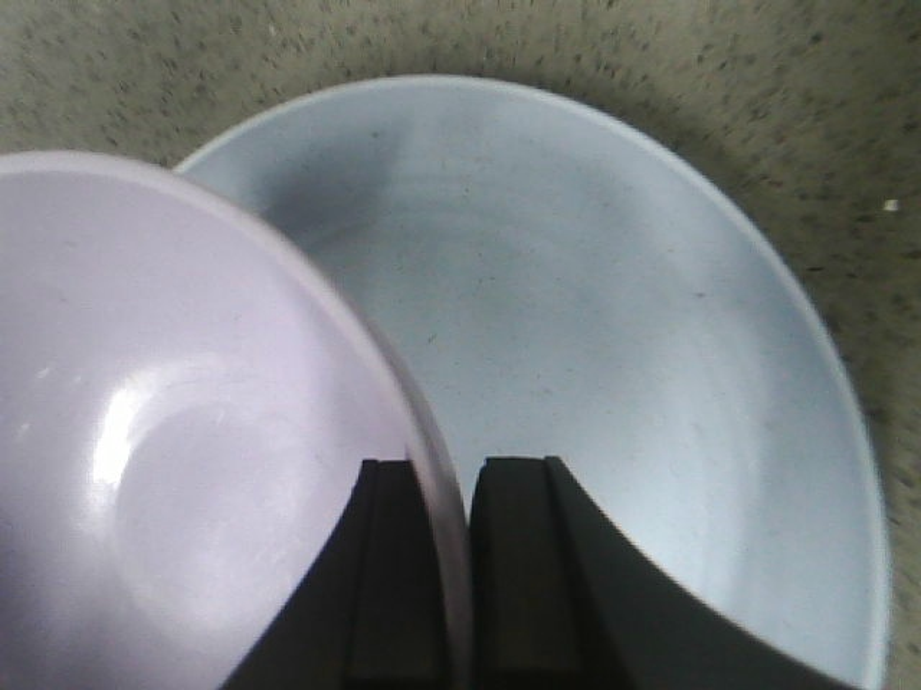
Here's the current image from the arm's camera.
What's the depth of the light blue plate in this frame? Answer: It's 7.4 in away.
